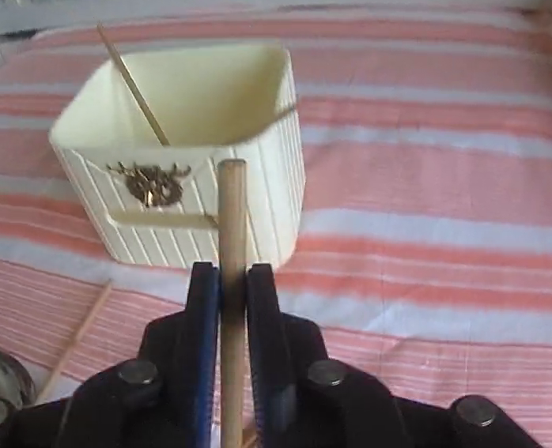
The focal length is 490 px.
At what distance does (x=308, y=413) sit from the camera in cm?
7.9

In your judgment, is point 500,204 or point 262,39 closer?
point 500,204

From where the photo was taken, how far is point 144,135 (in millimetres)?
408

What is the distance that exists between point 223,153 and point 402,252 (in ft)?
0.54

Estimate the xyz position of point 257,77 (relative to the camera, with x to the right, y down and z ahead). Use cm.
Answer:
(-1.4, -11.6, 37.5)

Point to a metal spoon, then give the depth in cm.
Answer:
[5, 376], 30.3 cm

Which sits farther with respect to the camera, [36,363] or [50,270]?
[50,270]

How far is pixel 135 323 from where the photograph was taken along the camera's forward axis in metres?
0.35

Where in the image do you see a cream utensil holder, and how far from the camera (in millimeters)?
(190, 178), 302 millimeters

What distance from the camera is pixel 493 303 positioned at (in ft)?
1.06

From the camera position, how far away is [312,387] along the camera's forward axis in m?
0.08

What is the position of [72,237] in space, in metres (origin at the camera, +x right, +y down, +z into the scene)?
(-0.184, 0.016, 0.417)

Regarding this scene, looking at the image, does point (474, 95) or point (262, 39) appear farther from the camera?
point (262, 39)

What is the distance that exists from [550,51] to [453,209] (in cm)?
33.4

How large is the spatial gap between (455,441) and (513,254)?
0.32m

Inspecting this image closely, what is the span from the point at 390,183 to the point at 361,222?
5.0 cm

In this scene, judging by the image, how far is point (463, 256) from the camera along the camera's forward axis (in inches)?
13.98

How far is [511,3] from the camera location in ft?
1.98

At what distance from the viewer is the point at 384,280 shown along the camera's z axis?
1.151 ft
